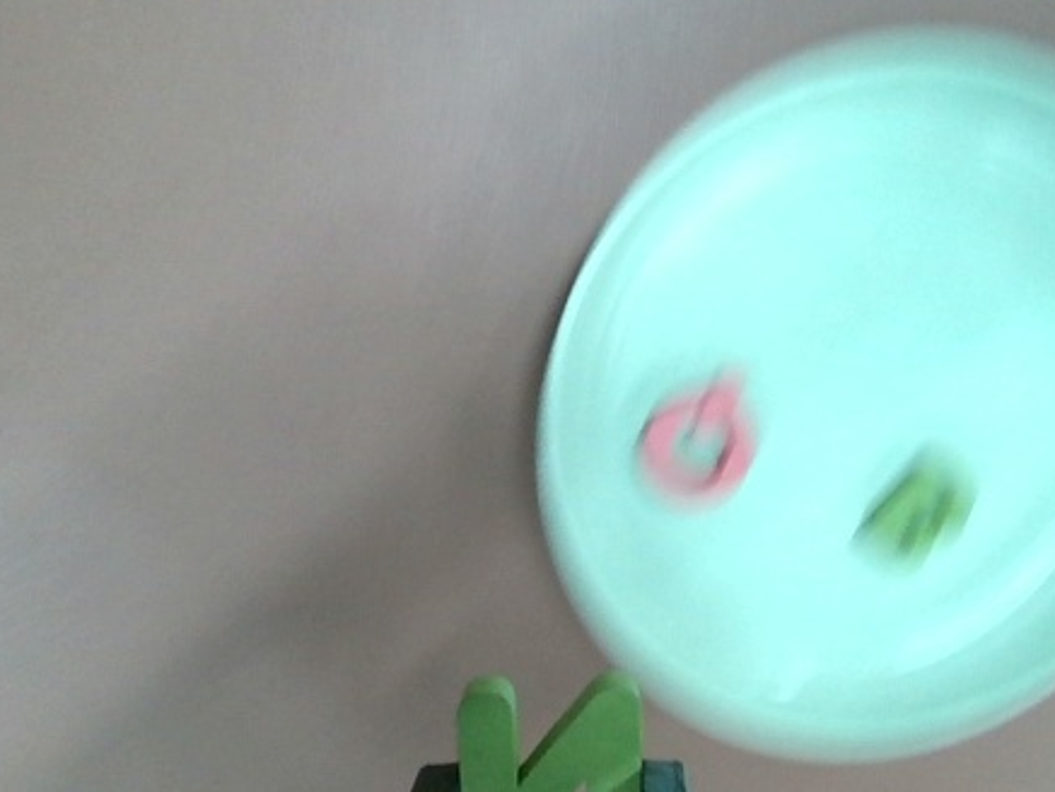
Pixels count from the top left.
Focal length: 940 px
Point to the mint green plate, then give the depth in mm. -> column 966, row 254, 269mm
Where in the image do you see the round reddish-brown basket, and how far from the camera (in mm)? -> I don't see the round reddish-brown basket anywhere in the frame.
